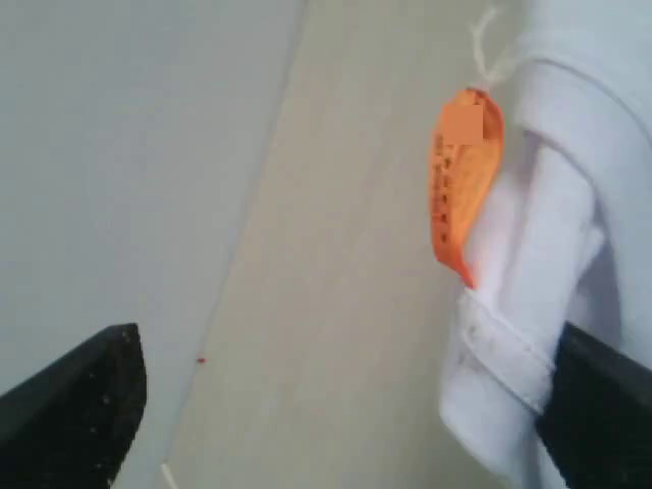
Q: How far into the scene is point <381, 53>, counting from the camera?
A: 305 mm
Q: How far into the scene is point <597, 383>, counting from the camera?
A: 89 mm
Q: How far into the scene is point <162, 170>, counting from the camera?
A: 358 mm
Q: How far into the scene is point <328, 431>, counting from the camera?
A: 330 mm
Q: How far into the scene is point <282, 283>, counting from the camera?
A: 372 mm
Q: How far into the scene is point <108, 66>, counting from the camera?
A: 309 mm
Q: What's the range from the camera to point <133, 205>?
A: 355 mm
